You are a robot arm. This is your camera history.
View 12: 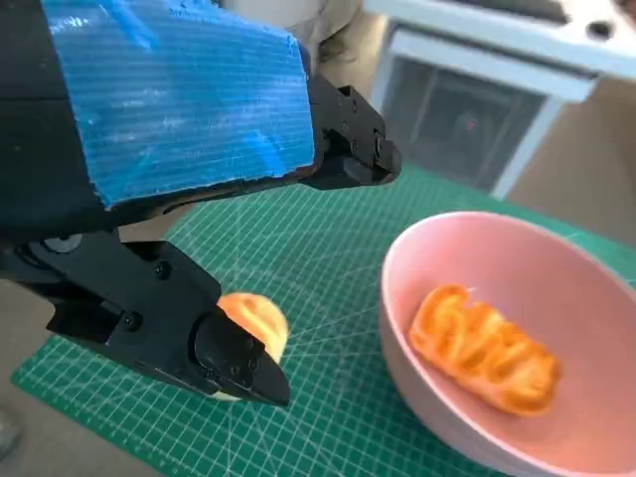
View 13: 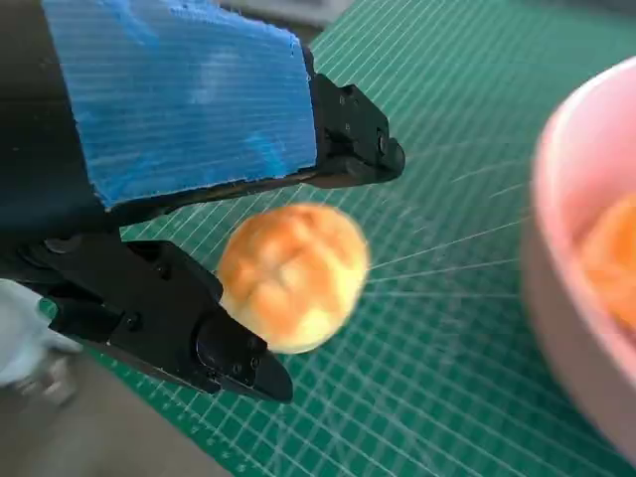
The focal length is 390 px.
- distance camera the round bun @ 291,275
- 161 millimeters
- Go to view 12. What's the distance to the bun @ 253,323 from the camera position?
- 271 millimeters
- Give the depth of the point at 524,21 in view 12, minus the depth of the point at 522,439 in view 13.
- 586 millimeters
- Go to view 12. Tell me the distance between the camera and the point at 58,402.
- 254 millimeters
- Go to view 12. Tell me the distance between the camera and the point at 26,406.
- 251 millimeters
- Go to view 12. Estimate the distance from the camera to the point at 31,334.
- 281 millimeters
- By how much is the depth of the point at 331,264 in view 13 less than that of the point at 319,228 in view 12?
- 236 millimeters
